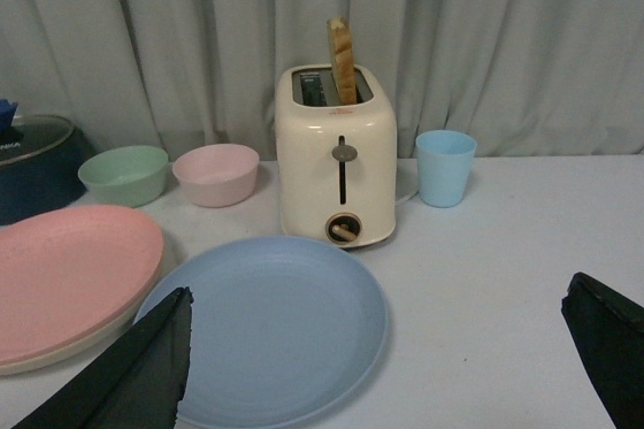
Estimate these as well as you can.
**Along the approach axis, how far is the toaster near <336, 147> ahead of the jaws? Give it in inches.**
12.9 inches

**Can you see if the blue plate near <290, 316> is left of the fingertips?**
yes

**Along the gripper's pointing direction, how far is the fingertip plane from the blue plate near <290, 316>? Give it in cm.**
23.9 centimetres

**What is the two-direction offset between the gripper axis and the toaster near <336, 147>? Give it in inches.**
right: 0.2 inches, then down: 4.7 inches

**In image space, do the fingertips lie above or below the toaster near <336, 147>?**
below

